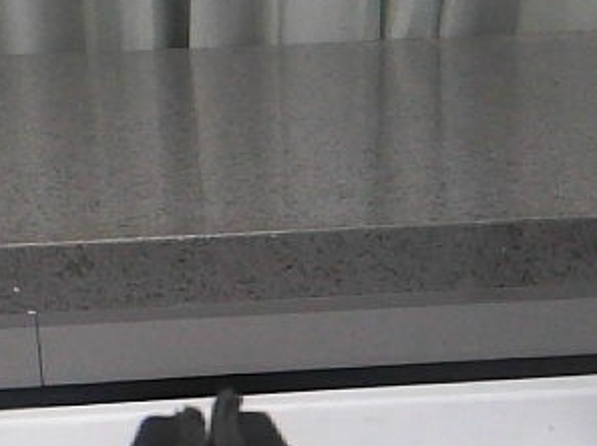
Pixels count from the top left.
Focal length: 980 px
Quick check: how far is the point at (258, 364) from the point at (31, 232)?
A: 3.5 inches
B: 5.8 inches
C: 9.4 inches
B: 5.8 inches
The point at (370, 17) to the point at (206, 328), how far?
A: 6.1 inches
B: 12.5 inches
C: 25.3 inches
C: 25.3 inches
What's the camera depth reading for the point at (258, 364)?
A: 21.8 inches
B: 37.3 inches
A: 21.8 inches
How much distance separates the camera from the point at (304, 338)?
A: 103.2 inches
B: 21.6 inches
C: 47.2 inches
D: 225.6 inches
B: 21.6 inches
What depth would a depth sensor at the camera report for the point at (206, 328)?
A: 21.2 inches
B: 44.1 inches
A: 21.2 inches
